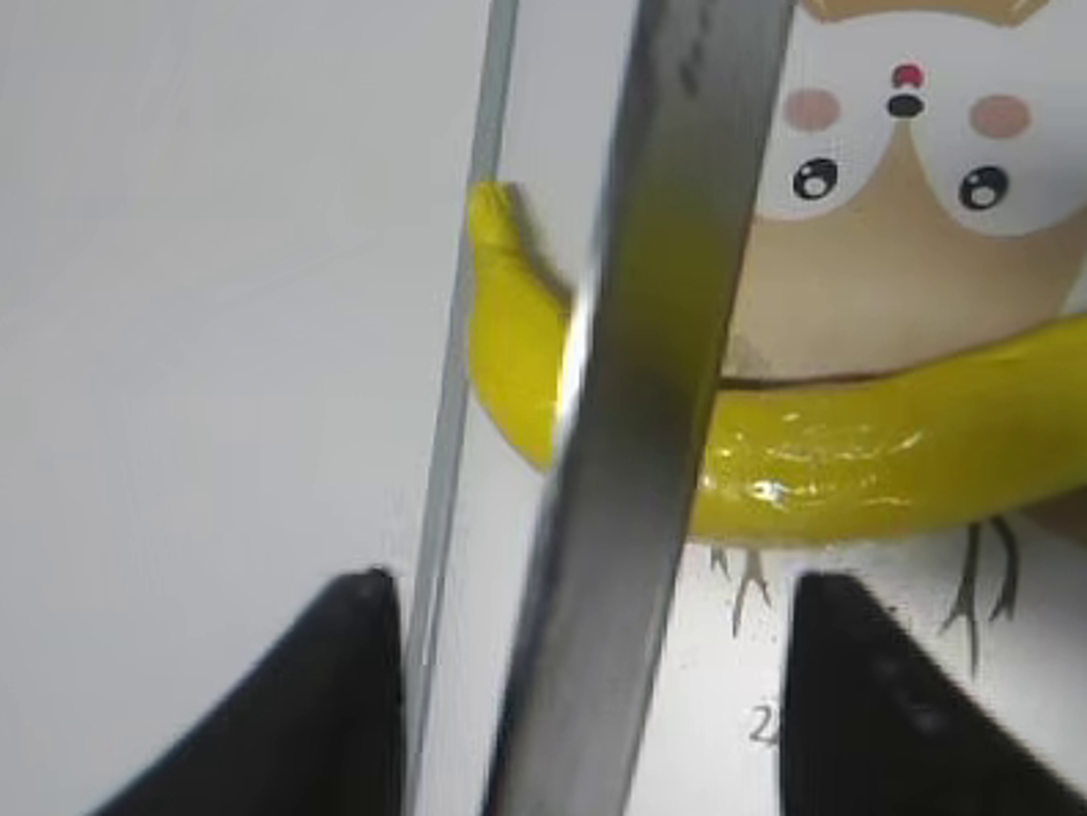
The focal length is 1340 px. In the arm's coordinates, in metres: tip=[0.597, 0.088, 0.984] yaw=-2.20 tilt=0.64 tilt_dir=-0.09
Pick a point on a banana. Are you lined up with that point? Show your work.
Banana: pixel (1000, 427)
Where the gripper would land if lowered straight down: (885, 610)
Offset right in the picture ≈ 0.028 m
Offset up in the picture ≈ 0.038 m
Picture right, in the arm's axes = (cos(yaw), sin(yaw)) = (cos(-2.20), sin(-2.20)) = (-0.589, -0.808)
Picture up, in the arm's axes = (-sin(yaw), cos(yaw)) = (0.808, -0.589)
Move = offset right × picture right + offset up × picture up = 0.028 × (-0.589, -0.808) + 0.038 × (0.808, -0.589) = (0.014, -0.045) m
Target = tip + move = (0.597, 0.088) + (0.014, -0.045) = (0.611, 0.043) m
Distance to move = √(0.014² + (-0.045)²) = 0.047 m
Lined up (within 0.02 m)? 0.047 ≥ 0.02, so no
